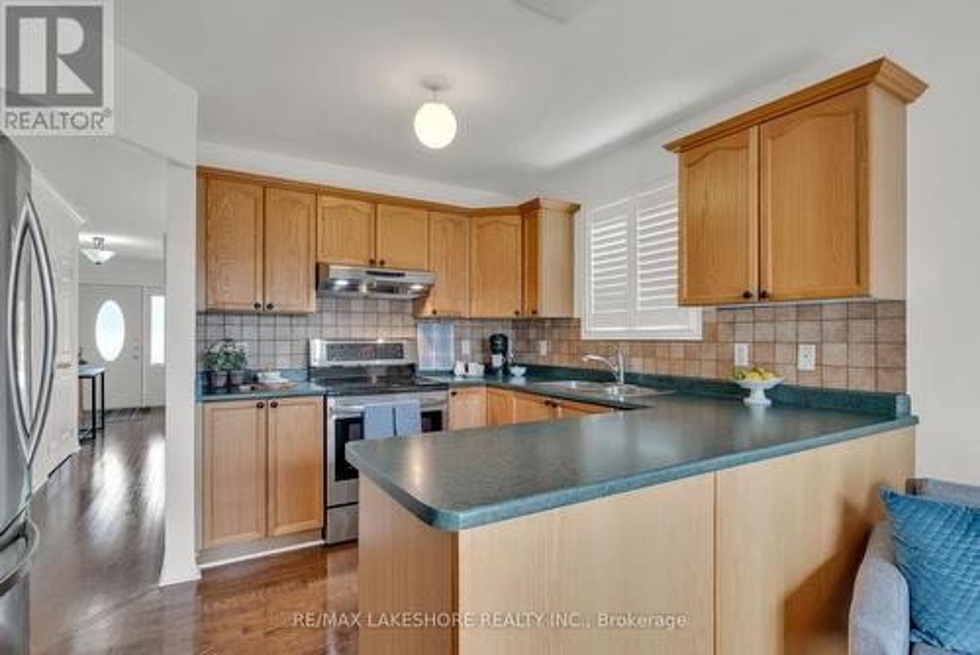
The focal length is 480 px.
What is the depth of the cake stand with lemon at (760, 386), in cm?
220.5
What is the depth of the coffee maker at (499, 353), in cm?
403.5
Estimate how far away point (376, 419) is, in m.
2.945
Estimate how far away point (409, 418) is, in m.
3.047
